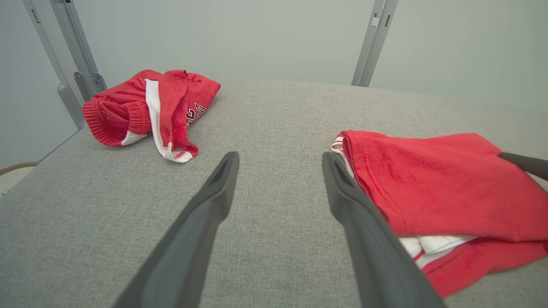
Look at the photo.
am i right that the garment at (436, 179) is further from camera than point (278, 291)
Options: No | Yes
Yes
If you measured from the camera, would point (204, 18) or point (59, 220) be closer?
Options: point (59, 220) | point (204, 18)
point (59, 220)
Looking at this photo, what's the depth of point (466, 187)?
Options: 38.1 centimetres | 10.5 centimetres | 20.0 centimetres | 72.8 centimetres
20.0 centimetres
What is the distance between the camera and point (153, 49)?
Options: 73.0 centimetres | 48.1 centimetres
73.0 centimetres
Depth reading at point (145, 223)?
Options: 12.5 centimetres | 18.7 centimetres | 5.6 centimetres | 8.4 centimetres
18.7 centimetres
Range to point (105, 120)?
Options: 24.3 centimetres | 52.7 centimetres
24.3 centimetres
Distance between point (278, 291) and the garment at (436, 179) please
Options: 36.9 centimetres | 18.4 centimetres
18.4 centimetres
